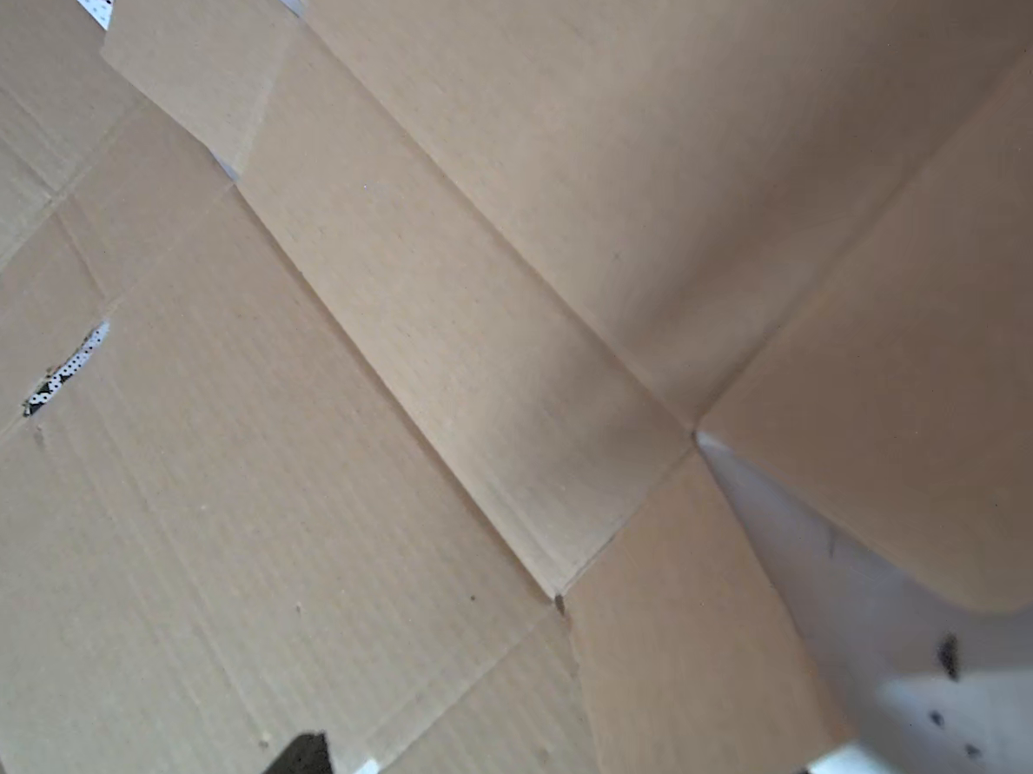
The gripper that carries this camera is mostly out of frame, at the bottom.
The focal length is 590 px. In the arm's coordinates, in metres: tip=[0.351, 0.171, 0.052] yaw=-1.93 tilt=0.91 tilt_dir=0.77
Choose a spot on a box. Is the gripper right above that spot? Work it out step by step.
Box: at (897, 209)
Spot straight below the gripper: (621, 709)
Gap right in the image ≈ 0.036 m
Gap up in the image ≈ 0.082 m
Image right, in the arm's axes = (cos(yaw), sin(yaw)) = (cos(-1.93), sin(-1.93)) = (-0.352, -0.936)
Image up, in the arm's axes = (-sin(yaw), cos(yaw)) = (0.936, -0.352)
Move = gap right · image right + gap up · image up = 0.036 · (-0.352, -0.936) + 0.082 · (0.936, -0.352) = (0.064, -0.063) m
Goal = tip + move = (0.351, 0.171) + (0.064, -0.063) = (0.415, 0.108) m
Distance to move = √(0.064² + (-0.063)²) = 0.090 m
Lined up (within 0.02 m)? 0.090 ≥ 0.02, so no
